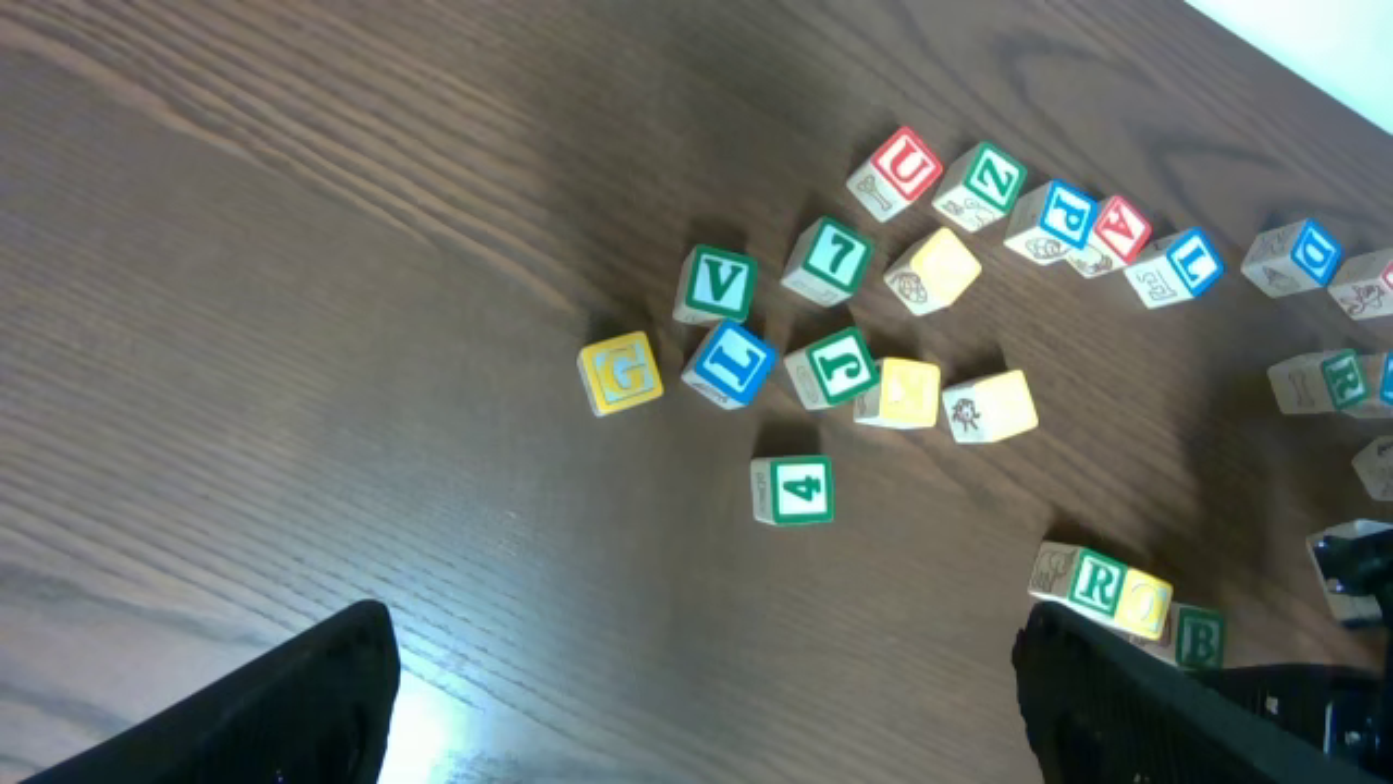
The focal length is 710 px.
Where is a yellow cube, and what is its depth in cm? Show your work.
Pixel: (937, 271)
Edge pixels: (901, 301), (963, 247)
Span in pixels = √((963 - 901)² + (301 - 247)²) = 82 px
Real span ≈ 4.0 cm
Distance from the camera = focal length · real span / span in pixels = 710 · 4.0 / 82 = 34.6 cm
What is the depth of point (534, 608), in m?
0.323
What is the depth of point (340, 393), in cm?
31.3
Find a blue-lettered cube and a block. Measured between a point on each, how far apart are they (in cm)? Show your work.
Blue-lettered cube: pixel (732, 360), depth ≈ 32.3 cm
Block: pixel (902, 170), depth ≈ 35.2 cm
Gap in the image plane ≈ 12.9 cm
Depth gap = 35.2 - 32.3 = 2.9 cm
Total distance = √(gap in the image plane² + depth gap²) = √(12.9² + 2.9²) = 13.2 cm
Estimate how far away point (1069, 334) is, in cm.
40.0
